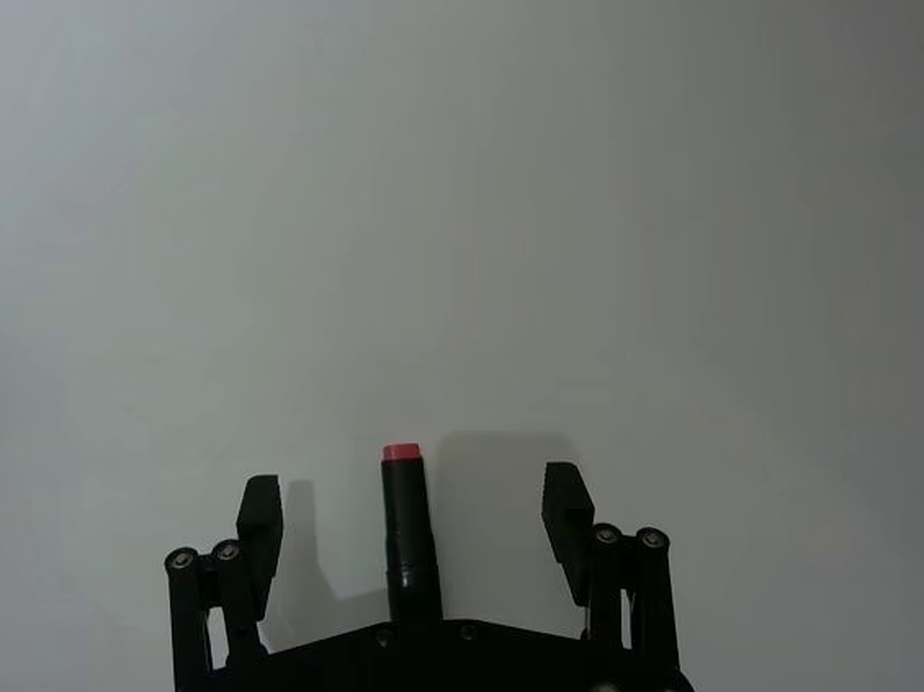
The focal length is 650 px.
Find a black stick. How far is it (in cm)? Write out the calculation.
Position in the image: (404, 535)
Opposite edges: (386, 535), (431, 531)
Apparent size = √((431 - 386)² + (535 - 531)²) = 45 px
Actual size ≈ 1.5 cm
Distance = focal length · actual size / apparent size = 650 · 1.5 / 45 = 21.7 cm
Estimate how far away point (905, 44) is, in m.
0.34
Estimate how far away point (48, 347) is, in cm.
23.7
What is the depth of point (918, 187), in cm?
30.8
